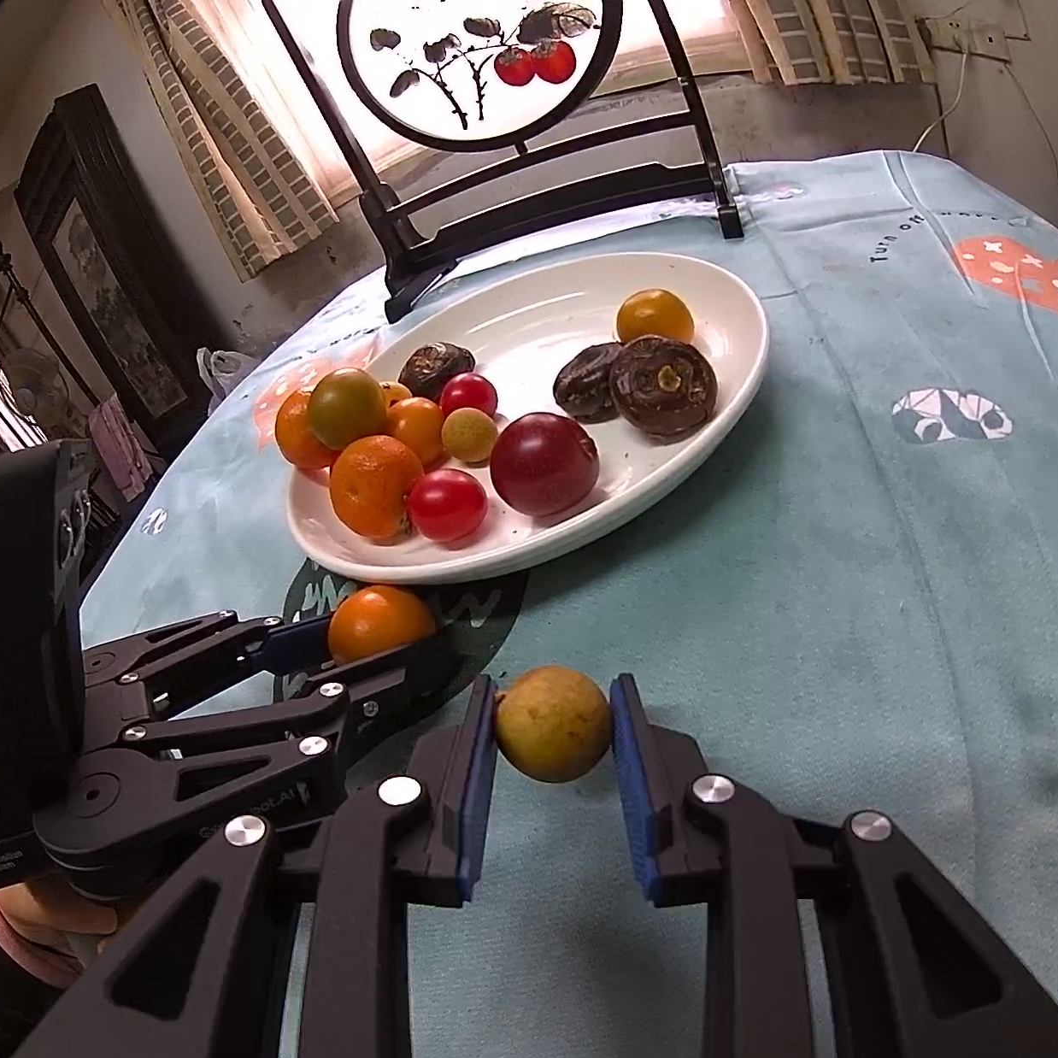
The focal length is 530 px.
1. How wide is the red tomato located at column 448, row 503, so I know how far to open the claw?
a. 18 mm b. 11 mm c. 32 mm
c.
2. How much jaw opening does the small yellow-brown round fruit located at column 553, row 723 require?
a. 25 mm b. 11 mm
a.
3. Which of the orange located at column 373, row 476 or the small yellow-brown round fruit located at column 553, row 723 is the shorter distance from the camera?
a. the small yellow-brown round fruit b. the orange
a.
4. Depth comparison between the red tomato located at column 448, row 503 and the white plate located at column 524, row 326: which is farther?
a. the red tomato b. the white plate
b.
